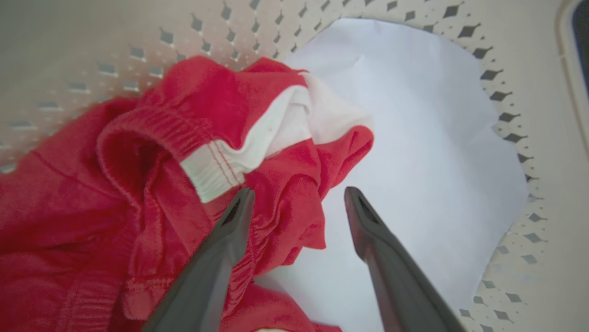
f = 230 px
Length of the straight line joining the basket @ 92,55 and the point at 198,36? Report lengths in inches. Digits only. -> 1.8
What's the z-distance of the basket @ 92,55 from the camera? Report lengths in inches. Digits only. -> 3.3
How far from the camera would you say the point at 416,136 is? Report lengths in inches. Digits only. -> 6.0
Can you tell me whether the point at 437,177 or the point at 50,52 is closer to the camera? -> point at 50,52
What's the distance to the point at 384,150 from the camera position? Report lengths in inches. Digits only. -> 6.1
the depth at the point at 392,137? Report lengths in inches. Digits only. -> 6.1
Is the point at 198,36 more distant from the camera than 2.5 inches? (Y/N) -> Y
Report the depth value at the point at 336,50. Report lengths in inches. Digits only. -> 5.7
